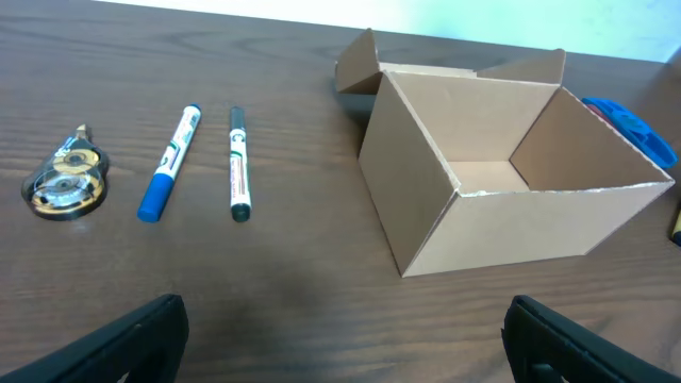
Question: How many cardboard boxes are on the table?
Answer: One

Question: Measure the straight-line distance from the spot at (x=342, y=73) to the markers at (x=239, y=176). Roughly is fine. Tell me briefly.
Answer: About 152 millimeters, straight-line.

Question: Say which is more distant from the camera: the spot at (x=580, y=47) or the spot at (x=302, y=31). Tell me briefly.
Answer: I think the spot at (x=580, y=47).

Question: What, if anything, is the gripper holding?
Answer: The gripper isn't holding anything.

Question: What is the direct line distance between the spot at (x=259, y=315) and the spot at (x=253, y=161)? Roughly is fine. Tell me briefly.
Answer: Estimated: 149 millimeters.

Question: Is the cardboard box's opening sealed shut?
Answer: No, the box is open.

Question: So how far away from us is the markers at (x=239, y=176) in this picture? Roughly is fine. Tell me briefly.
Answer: The depth is 283 millimeters.

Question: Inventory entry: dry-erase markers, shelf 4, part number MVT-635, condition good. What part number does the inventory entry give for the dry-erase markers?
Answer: The part number given is MVT-635.

